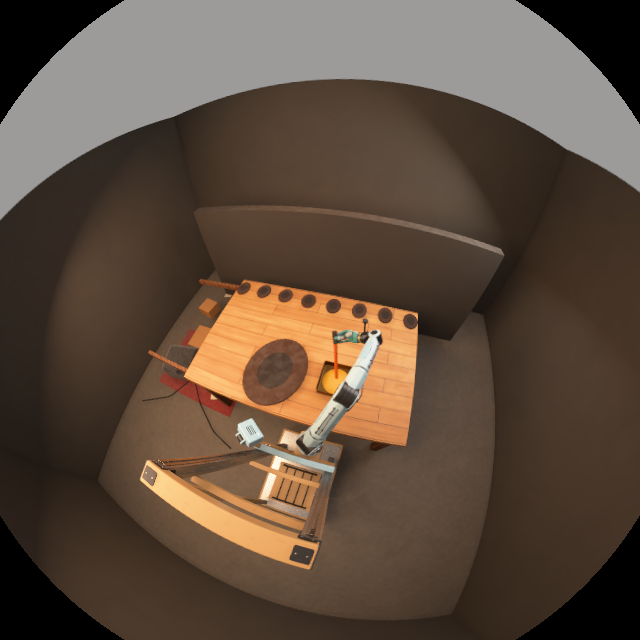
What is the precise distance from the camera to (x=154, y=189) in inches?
74.10

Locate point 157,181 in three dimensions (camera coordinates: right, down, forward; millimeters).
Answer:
(-1970, -1679, 1873)

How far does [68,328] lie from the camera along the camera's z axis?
122.1 centimetres

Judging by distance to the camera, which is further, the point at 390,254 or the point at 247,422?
the point at 390,254

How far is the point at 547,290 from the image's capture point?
1.392 m

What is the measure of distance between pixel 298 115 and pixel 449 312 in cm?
247.1

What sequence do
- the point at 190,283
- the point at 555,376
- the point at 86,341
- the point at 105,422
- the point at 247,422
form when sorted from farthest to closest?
the point at 190,283, the point at 105,422, the point at 86,341, the point at 555,376, the point at 247,422

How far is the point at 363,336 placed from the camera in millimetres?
1216

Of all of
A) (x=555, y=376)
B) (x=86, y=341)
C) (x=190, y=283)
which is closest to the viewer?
(x=555, y=376)

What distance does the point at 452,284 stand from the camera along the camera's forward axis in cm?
174.8

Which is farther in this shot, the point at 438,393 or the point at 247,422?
the point at 438,393

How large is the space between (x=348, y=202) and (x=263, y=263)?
3.728 feet

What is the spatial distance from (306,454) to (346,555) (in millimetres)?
1398

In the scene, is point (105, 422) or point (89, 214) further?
point (105, 422)

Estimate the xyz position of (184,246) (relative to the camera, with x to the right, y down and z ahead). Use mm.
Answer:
(-1936, -1050, 2713)

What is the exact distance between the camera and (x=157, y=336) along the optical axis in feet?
8.384

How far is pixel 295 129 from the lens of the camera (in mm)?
1683

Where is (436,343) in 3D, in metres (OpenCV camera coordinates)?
(1.447, 0.292, 2.545)

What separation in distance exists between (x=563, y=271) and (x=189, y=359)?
3912mm

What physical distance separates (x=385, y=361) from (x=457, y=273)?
97.9 cm

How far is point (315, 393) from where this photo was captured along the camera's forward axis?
1.467m

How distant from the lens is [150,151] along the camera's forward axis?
1568mm

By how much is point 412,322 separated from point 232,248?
1.904 m
